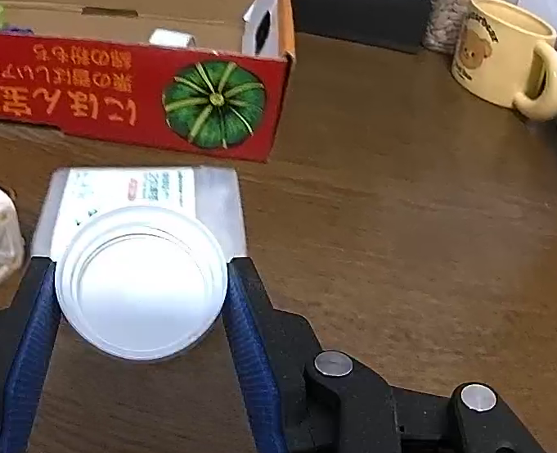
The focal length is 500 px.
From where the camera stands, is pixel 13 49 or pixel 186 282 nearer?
pixel 186 282

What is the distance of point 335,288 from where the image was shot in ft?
0.796

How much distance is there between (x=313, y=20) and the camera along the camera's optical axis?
472mm

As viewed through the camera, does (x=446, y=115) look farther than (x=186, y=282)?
Yes

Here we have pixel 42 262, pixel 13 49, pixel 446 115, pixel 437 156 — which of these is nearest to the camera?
pixel 42 262

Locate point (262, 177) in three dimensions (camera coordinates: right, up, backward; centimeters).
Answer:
(-1.0, 2.9, -29.6)

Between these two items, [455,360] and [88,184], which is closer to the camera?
[88,184]

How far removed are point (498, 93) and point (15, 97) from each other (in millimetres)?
401

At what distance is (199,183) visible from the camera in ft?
0.697

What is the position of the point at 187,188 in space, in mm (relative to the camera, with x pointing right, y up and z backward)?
(-38, 16, -208)

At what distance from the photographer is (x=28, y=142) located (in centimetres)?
27.8

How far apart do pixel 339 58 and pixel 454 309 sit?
0.920 feet

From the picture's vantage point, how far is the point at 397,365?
0.217 metres

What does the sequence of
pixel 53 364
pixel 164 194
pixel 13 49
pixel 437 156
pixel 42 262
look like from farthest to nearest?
pixel 437 156 > pixel 13 49 > pixel 164 194 > pixel 53 364 > pixel 42 262

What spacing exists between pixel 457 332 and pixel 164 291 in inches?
6.83

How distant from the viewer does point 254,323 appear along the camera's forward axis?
0.310ft

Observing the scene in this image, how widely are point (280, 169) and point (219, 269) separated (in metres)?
0.192

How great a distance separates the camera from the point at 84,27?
1.360 ft

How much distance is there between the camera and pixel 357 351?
21.9 centimetres

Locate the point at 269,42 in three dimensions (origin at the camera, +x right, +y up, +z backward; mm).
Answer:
(-3, 123, -324)

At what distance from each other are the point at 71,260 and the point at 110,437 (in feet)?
0.305

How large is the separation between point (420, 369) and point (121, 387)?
5.07 inches

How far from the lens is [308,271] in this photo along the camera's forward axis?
0.815 feet
